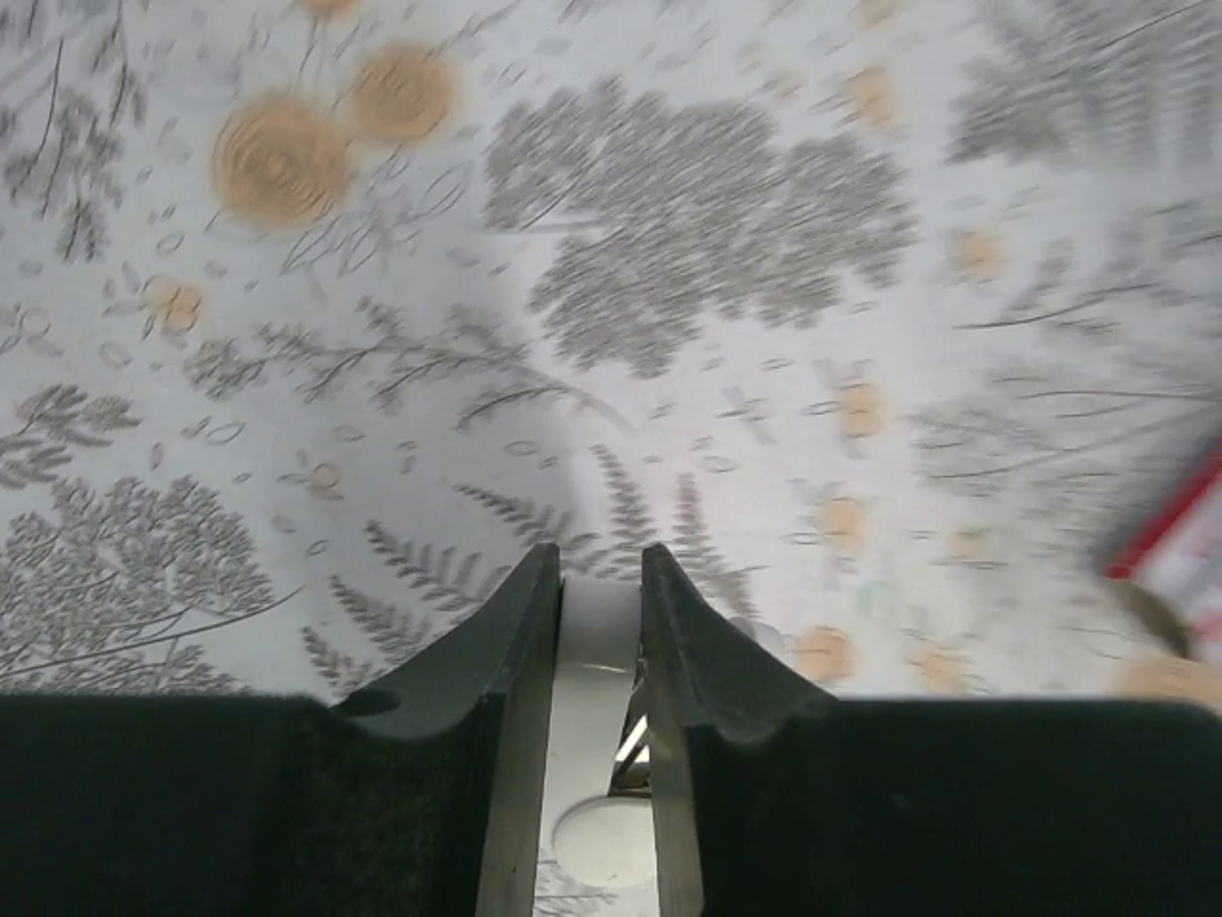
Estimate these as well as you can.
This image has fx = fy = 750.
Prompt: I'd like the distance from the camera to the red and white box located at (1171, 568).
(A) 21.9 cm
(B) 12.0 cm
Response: A

